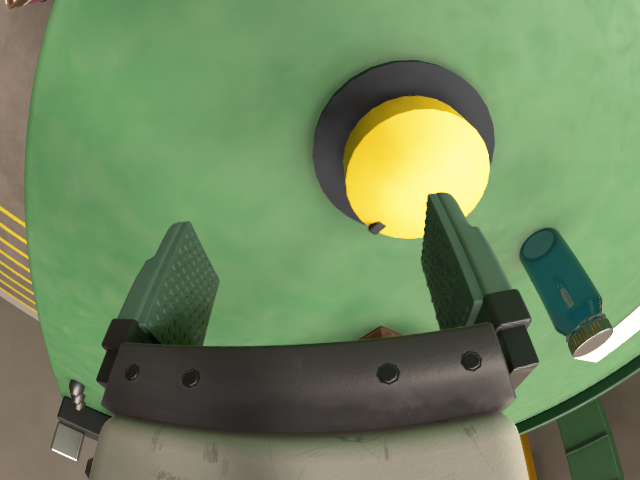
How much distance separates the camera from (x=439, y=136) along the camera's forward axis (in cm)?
16.8

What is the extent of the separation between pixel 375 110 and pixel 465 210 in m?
0.093

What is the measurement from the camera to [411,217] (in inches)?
7.88

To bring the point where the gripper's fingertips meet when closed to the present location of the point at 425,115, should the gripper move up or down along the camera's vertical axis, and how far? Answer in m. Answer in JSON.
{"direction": "up", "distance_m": 0.073}

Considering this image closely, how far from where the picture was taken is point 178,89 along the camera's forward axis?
19.5 centimetres

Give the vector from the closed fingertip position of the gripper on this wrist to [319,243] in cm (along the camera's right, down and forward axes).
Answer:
(0.3, 0.2, 16.2)

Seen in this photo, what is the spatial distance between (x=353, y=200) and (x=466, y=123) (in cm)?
8.9

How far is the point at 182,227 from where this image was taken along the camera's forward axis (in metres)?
0.120

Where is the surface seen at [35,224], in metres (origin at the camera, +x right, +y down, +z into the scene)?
(-0.347, -0.019, 0.276)

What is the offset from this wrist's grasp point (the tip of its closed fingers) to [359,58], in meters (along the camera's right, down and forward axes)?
(0.030, -0.121, 0.053)

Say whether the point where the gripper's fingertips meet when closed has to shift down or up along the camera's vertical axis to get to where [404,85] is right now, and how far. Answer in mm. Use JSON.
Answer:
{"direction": "up", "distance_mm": 104}

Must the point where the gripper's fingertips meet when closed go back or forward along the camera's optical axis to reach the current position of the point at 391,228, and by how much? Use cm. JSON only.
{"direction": "forward", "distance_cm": 8.4}

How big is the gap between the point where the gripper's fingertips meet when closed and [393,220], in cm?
9.3

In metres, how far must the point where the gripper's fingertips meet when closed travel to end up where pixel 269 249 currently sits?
0.174

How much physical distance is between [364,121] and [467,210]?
95mm

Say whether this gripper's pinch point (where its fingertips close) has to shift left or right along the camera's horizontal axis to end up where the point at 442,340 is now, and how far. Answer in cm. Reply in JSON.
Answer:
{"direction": "right", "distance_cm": 3.0}

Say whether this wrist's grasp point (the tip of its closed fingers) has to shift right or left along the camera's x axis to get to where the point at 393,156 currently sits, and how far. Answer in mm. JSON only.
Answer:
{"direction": "right", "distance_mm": 47}

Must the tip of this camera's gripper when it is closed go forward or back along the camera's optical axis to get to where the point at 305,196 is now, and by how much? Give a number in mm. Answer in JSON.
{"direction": "forward", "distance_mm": 128}

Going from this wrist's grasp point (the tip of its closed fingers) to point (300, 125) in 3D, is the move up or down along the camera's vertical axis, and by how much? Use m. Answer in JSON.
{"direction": "up", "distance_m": 0.083}

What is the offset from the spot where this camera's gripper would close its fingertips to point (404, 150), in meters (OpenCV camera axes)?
(0.053, -0.052, 0.041)
